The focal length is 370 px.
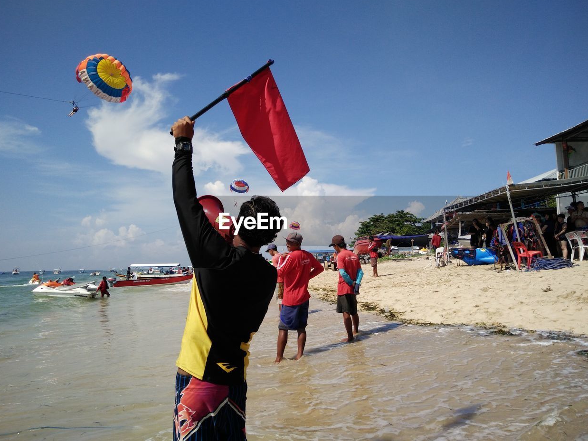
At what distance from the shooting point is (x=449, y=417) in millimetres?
3513

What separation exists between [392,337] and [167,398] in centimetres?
413

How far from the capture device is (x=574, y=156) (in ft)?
75.4

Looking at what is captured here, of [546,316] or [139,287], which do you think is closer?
[546,316]

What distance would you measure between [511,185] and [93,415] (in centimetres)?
1440

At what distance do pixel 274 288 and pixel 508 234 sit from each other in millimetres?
13078

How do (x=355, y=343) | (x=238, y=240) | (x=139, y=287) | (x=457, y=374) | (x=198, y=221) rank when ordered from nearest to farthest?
(x=198, y=221) → (x=238, y=240) → (x=457, y=374) → (x=355, y=343) → (x=139, y=287)

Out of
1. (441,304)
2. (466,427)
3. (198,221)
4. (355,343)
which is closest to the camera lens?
(198,221)

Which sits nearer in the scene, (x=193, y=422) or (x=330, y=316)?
(x=193, y=422)

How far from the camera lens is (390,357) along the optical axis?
18.7ft

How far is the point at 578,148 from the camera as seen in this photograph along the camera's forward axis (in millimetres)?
22918

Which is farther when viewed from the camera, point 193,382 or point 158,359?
point 158,359

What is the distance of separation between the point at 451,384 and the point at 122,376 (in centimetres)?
490

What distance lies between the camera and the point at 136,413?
421cm

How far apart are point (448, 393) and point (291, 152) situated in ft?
10.6

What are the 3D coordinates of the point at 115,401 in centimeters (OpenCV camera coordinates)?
(-228, 231, 477)

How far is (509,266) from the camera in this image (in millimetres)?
12603

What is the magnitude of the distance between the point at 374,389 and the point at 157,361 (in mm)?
4156

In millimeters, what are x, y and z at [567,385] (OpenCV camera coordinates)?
(2935, 1769, 4023)

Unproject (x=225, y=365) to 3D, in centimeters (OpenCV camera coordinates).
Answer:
(-31, 65, 167)

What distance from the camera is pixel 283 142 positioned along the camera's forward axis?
115 inches

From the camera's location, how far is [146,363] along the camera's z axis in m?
6.70

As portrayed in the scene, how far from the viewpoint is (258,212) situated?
1.81 m
